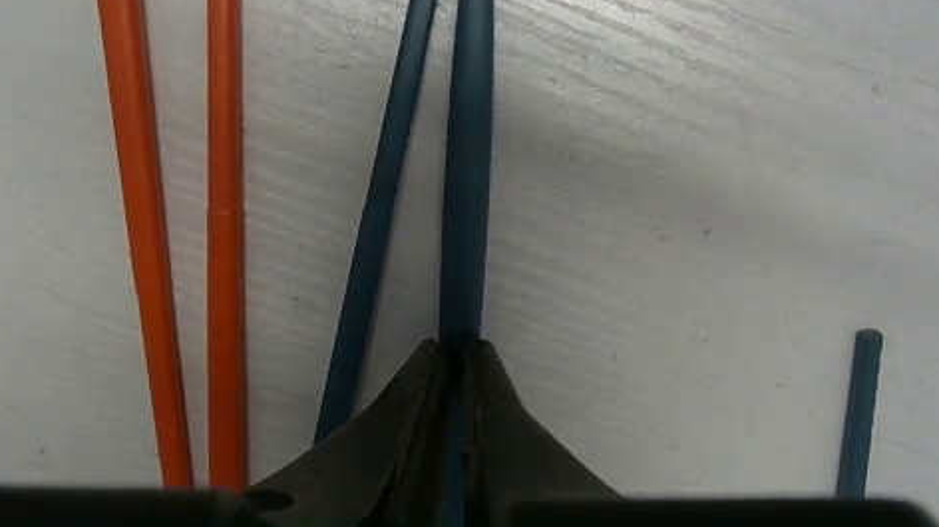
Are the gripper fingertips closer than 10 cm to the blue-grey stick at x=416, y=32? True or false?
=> True
